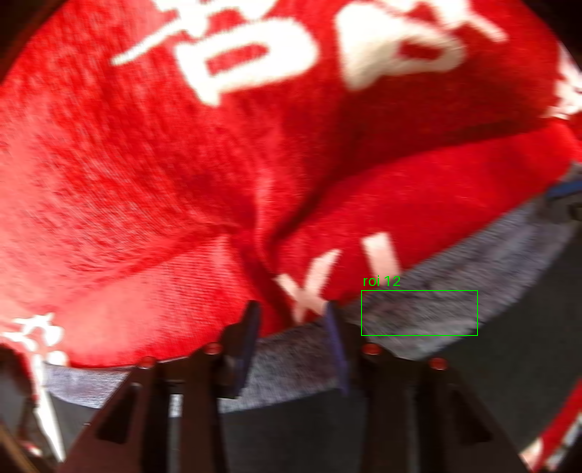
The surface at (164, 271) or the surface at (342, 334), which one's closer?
the surface at (342, 334)
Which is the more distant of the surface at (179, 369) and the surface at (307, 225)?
the surface at (307, 225)
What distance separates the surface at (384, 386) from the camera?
around 5.6 cm
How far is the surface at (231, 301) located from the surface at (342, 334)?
around 9.2 cm
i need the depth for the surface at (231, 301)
around 15.3 cm
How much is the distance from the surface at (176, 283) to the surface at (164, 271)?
around 1.8 cm
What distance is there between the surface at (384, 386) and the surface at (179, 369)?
around 7.2 cm
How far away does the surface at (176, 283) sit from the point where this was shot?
around 16.5 cm
